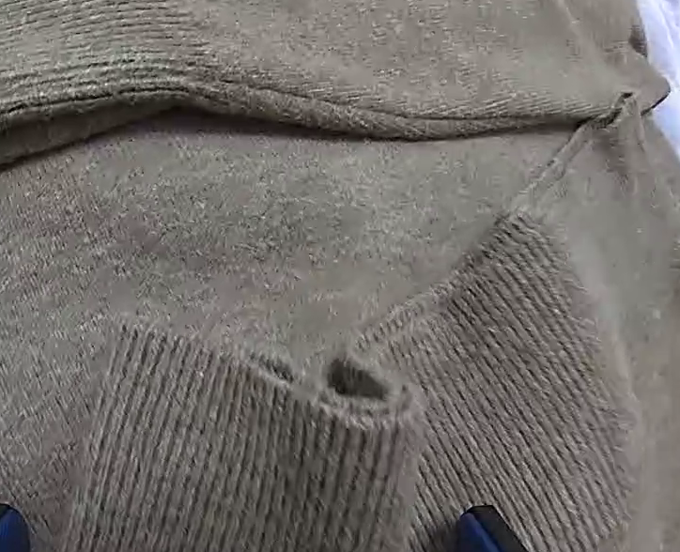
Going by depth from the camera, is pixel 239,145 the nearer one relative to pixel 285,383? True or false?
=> False.
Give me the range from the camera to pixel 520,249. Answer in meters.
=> 0.15 m.
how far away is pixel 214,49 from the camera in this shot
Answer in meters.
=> 0.13 m.
